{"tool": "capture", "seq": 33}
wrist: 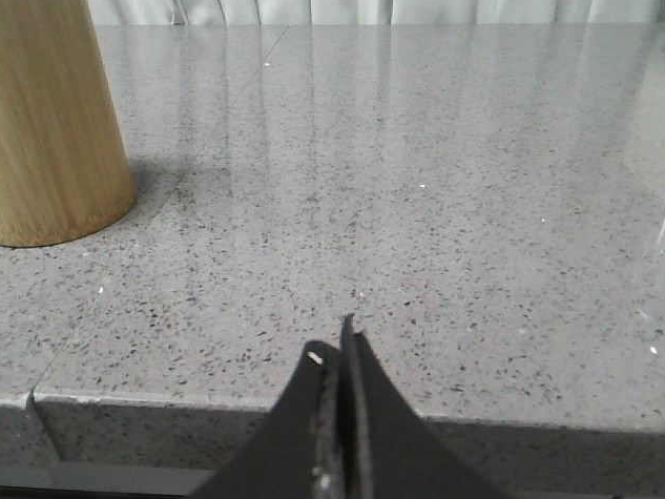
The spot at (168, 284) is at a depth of 23.4 cm.
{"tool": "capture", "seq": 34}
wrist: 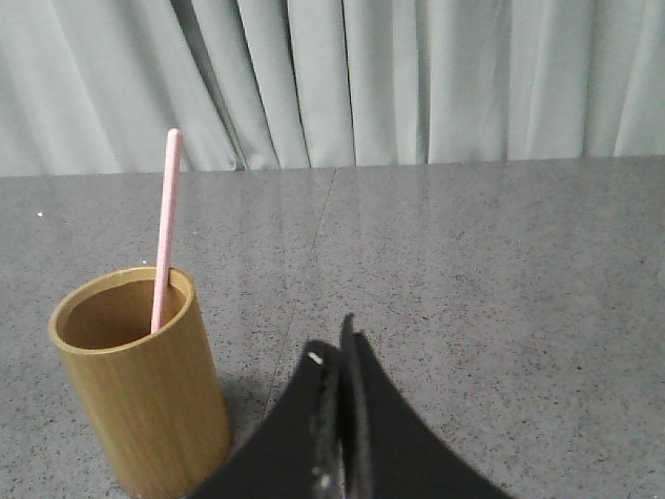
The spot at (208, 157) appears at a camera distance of 81.4 cm.
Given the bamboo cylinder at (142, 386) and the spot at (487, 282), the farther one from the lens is the spot at (487, 282).
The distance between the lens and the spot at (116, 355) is 27.3 cm.
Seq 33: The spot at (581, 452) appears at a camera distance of 17.6 cm.
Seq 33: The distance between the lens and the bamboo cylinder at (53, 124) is 23.4 cm.
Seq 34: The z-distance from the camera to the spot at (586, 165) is 71.8 cm.
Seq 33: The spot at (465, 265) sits 24.3 cm from the camera.
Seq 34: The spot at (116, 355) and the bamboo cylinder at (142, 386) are 2.5 cm apart.
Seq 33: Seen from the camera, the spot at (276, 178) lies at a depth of 32.3 cm.
